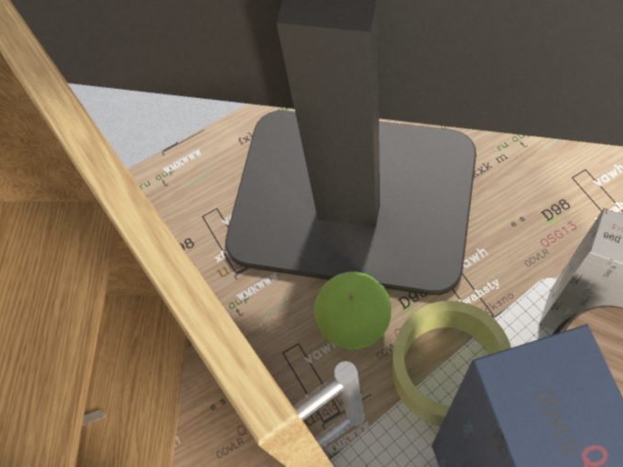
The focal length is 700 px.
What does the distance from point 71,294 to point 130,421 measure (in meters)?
0.198

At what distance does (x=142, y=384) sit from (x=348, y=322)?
188 millimetres

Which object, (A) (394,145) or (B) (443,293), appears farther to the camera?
(A) (394,145)

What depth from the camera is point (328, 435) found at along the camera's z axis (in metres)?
0.439

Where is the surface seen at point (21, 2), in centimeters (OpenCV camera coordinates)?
(-19.7, -15.8, 47.9)

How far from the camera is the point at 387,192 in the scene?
65.5 centimetres

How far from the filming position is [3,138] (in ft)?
1.277

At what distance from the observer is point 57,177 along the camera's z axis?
429mm

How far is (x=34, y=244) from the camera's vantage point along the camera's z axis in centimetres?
44.9

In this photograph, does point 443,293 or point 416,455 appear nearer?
point 416,455

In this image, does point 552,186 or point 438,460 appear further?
point 552,186

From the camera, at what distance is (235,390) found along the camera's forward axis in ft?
0.674

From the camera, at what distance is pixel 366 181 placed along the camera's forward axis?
56.2 cm

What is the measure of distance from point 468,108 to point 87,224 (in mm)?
270

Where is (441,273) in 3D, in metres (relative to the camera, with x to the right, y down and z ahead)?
(0.116, 0.036, 0.617)

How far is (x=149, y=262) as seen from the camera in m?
0.225

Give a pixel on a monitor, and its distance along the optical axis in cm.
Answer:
[407,76], 47.0 cm

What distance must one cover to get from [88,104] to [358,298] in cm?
121.2
